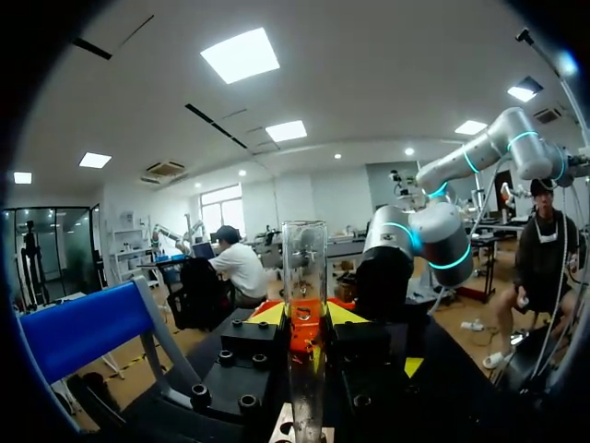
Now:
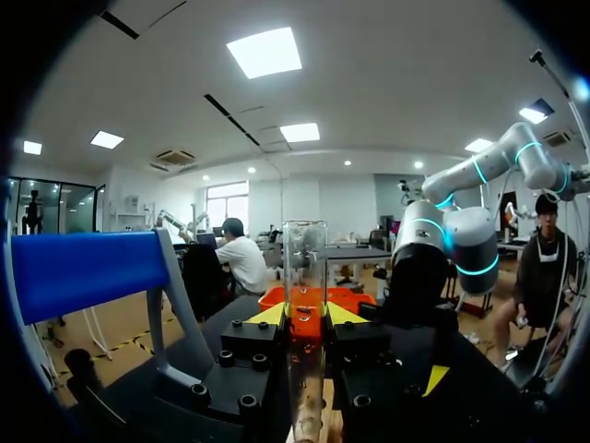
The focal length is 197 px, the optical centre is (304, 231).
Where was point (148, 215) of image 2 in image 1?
[145, 229]
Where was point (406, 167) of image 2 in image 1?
[397, 155]
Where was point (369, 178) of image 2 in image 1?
[361, 169]
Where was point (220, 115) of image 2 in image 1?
[204, 123]
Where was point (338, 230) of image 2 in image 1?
[335, 225]
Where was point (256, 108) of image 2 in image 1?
[239, 112]
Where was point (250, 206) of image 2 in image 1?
[244, 208]
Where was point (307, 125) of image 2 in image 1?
[292, 123]
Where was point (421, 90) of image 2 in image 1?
[405, 77]
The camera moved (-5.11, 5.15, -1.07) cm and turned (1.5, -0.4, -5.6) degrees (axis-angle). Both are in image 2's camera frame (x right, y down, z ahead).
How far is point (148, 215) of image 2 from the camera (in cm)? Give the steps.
In image 1: (145, 229)
Lens distortion: too large to triangulate
Depth: about 363.1 cm
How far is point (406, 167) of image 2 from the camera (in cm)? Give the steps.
In image 1: (397, 155)
Lens distortion: too large to triangulate
Depth: about 438.5 cm
